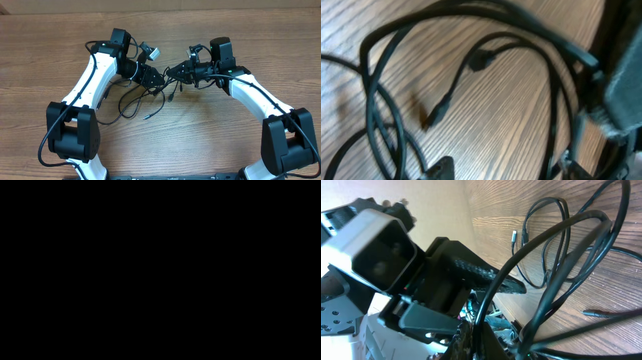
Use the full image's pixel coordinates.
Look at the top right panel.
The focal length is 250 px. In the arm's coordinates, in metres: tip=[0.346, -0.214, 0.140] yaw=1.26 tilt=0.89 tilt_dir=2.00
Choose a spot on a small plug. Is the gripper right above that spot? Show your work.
Small plug: at (481, 60)
Spot straight below the gripper: (388, 134)
Offset right in the image: about 0.093 m
Offset up in the image: about 0.076 m
Image right, in the arm's axes = (cos(yaw), sin(yaw)) = (cos(1.26), sin(1.26)) = (0.306, 0.952)
Image up, in the arm's axes = (-sin(yaw), cos(yaw)) = (-0.952, 0.306)
Move = offset right * image right + offset up * image up = 0.093 * (0.306, 0.952) + 0.076 * (-0.952, 0.306) = (-0.044, 0.112) m
Target = tip + move = (0.346, -0.214) + (-0.044, 0.112) = (0.302, -0.102) m
Distance to move = sqrt((-0.044)^2 + 0.112^2) = 0.120 m
Lined up (within 0.02 m)? 0.120 >= 0.02, so no
